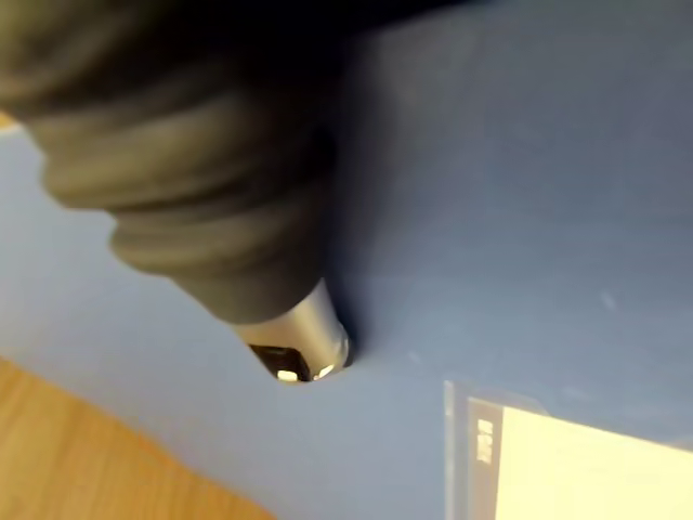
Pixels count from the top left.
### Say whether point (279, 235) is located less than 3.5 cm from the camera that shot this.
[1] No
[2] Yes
[1] No

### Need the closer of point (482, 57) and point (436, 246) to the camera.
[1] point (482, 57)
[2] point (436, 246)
[1] point (482, 57)

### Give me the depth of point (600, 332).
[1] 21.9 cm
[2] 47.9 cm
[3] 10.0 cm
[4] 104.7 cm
[3] 10.0 cm

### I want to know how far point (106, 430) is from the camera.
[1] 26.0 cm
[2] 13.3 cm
[1] 26.0 cm

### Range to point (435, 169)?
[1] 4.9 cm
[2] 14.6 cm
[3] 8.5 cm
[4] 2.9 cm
[3] 8.5 cm

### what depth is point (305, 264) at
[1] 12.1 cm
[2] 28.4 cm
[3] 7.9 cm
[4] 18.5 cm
[3] 7.9 cm

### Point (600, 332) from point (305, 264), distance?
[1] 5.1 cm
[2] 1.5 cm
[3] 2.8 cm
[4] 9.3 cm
[4] 9.3 cm

